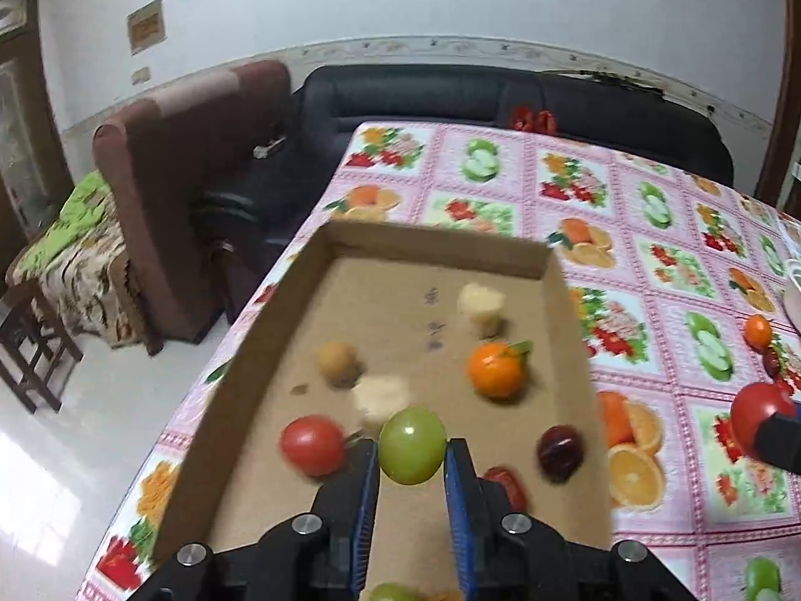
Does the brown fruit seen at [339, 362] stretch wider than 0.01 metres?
Yep.
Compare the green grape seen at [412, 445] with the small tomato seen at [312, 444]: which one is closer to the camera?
The green grape.
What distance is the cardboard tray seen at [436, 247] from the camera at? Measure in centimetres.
32.8 centimetres.
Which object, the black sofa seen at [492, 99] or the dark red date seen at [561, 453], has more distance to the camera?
The black sofa.
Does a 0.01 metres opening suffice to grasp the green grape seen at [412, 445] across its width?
Nope.
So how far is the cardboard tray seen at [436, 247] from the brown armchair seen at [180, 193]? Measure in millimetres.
1152 millimetres.
